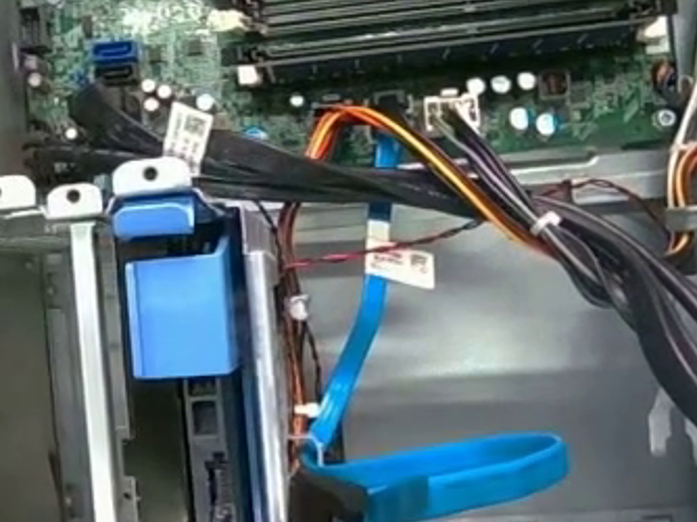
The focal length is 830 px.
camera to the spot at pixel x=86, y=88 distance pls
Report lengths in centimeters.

27.1 centimeters

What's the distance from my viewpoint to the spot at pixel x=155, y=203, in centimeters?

18.0 centimeters

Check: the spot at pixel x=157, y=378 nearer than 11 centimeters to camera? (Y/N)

N

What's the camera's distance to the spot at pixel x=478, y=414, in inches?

13.4 inches

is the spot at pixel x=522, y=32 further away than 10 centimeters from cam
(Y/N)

Y

